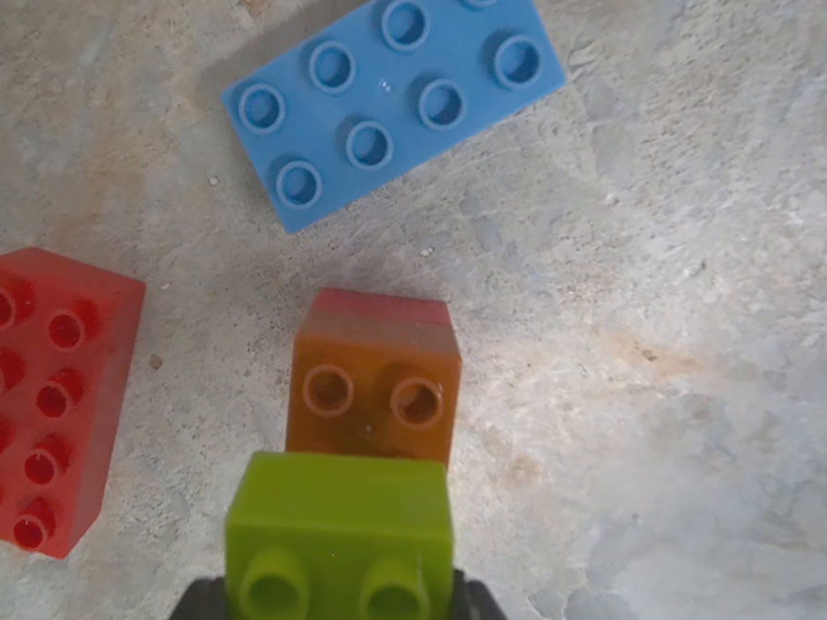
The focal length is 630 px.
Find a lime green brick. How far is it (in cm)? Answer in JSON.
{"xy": [335, 526], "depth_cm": 8.4}
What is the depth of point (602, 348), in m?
0.145
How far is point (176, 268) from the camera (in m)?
0.152
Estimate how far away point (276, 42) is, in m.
0.140
